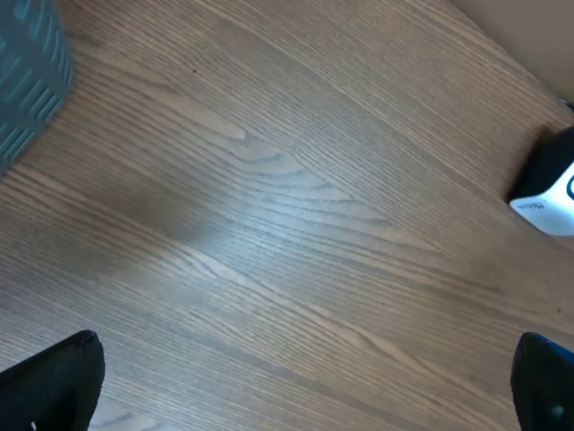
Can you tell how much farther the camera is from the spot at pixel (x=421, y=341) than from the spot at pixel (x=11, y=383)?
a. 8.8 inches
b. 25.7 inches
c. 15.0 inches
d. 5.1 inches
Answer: c
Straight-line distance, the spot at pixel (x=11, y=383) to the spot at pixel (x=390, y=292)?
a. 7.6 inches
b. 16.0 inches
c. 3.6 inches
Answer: b
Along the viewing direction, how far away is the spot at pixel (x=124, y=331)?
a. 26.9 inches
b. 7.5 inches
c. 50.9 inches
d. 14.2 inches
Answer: d
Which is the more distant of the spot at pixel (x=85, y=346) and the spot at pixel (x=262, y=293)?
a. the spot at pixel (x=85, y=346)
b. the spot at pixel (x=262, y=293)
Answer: b
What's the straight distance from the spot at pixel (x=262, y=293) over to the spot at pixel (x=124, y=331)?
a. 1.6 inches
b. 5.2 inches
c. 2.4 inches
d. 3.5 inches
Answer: b
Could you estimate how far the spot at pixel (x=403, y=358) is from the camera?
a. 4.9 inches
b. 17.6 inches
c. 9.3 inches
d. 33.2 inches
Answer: b
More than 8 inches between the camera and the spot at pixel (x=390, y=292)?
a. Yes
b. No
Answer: a
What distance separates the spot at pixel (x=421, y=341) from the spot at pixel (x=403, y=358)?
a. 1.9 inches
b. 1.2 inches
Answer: b
